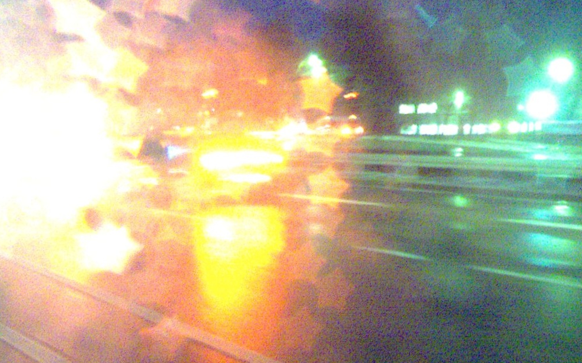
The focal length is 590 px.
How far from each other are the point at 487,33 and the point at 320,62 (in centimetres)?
1959

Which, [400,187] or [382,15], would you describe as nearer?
[400,187]

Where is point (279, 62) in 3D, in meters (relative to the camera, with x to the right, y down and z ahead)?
(-0.80, -8.13, 40.90)

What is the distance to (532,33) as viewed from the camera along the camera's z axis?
165ft

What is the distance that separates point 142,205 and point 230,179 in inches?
70.8

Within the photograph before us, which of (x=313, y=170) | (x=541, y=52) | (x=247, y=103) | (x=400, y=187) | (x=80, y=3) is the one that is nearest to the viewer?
(x=400, y=187)

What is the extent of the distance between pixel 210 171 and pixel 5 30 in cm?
4119

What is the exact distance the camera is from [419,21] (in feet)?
110

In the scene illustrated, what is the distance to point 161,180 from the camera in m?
13.1

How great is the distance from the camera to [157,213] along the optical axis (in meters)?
11.5

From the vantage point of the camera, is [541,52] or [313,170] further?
[541,52]

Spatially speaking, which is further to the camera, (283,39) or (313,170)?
(283,39)

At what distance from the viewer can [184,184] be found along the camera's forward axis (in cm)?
1287

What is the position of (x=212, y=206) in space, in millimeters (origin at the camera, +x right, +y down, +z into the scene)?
(-1555, 485, 12120)

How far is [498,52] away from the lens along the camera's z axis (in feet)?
175

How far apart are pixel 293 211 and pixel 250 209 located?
1151 millimetres

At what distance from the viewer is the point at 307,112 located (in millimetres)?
40794

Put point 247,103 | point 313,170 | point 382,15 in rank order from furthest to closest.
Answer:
point 247,103 → point 382,15 → point 313,170

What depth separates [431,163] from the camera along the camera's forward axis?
1538 cm

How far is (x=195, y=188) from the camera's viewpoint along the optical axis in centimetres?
1264

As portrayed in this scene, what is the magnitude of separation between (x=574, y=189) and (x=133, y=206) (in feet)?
31.5

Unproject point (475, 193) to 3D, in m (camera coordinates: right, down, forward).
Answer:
(4.49, 0.31, 14.00)

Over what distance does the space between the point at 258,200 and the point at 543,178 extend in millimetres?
7043
